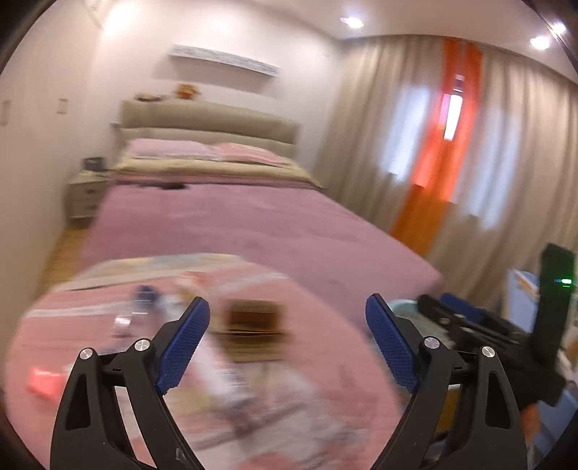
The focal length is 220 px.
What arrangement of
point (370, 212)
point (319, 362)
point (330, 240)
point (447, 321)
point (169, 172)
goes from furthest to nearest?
point (370, 212)
point (169, 172)
point (330, 240)
point (319, 362)
point (447, 321)

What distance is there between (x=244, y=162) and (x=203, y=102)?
2.830 ft

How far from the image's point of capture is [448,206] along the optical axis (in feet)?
5.034

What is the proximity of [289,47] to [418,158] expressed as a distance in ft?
6.269

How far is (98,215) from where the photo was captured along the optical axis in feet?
2.544

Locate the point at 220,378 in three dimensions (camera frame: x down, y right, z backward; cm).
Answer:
(13.6, -6.8, -17.9)

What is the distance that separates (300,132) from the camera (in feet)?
8.388

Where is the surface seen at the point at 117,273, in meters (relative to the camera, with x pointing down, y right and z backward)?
(0.060, -0.301, -0.301)

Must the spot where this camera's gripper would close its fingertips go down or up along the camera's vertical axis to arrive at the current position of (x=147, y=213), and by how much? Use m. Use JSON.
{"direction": "up", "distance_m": 0.157}

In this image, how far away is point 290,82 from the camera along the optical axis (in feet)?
7.050

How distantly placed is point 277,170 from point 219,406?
1840mm

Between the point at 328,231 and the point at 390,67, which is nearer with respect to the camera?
the point at 328,231

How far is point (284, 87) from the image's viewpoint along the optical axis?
2160 mm

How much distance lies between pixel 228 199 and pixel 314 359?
3.865 feet

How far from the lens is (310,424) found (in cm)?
19.0

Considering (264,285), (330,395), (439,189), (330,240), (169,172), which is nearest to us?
(330,395)

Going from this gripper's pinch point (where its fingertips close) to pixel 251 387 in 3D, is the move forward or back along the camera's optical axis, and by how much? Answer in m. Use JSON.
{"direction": "forward", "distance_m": 0.092}

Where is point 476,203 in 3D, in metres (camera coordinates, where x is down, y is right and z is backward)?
(-0.287, 1.504, -1.299)

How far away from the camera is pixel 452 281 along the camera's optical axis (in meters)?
1.494

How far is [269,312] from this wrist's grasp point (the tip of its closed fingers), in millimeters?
178

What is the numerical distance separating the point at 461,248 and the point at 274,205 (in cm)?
154.4

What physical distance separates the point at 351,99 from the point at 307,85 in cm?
56.2

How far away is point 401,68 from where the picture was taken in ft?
5.188

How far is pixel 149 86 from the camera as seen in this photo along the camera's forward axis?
1.431 meters

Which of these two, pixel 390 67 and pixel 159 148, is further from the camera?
pixel 390 67

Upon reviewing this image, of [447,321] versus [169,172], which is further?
[169,172]

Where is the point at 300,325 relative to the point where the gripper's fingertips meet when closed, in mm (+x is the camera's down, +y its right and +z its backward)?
(99, 17, -198)
